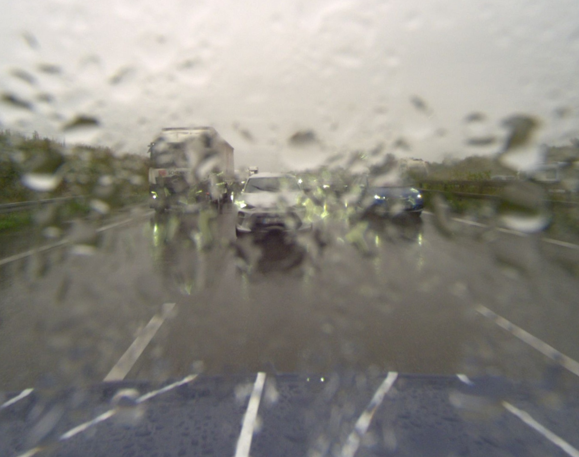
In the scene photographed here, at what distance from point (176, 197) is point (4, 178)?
10.3 m

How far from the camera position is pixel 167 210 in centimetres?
1629

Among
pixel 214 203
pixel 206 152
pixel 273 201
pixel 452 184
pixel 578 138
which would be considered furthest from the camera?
pixel 578 138

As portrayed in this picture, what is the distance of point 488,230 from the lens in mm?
11025

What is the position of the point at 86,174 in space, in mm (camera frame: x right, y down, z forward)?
(-15585, -4094, 28370)

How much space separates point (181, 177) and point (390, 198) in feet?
28.2

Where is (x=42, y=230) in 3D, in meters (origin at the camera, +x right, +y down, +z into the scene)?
(-9.69, 0.09, 14.68)

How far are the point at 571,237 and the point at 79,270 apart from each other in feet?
34.0

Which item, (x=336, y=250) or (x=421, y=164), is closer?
(x=336, y=250)

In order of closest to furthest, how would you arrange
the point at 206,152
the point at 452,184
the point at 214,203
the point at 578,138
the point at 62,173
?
the point at 452,184 < the point at 206,152 < the point at 214,203 < the point at 62,173 < the point at 578,138

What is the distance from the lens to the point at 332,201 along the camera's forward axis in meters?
27.4

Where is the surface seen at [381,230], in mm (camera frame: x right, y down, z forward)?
(3021, -4, 13471)

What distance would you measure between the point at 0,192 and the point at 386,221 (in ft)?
58.9

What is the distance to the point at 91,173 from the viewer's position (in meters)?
28.5

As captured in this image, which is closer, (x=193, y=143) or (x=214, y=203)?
(x=193, y=143)

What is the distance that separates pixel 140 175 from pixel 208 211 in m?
27.7

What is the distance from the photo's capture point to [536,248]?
34.6 feet

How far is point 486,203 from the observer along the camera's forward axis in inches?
516

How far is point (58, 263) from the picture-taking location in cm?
770

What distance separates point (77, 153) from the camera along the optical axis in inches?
1261

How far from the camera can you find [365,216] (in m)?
14.0

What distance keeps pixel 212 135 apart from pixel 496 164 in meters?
55.8

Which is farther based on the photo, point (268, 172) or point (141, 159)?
point (141, 159)
